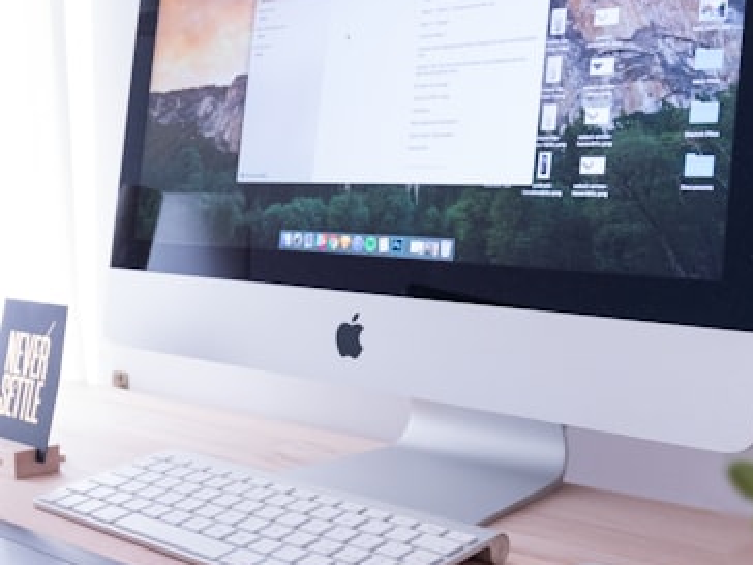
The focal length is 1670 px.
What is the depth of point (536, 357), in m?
0.99
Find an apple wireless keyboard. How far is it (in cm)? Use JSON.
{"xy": [276, 530], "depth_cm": 96.5}
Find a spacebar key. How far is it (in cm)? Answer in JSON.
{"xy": [172, 537], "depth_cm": 97.2}
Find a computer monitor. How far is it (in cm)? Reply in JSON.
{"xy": [487, 108], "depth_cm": 104.2}
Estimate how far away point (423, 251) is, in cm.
106.5
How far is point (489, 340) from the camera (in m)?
1.02
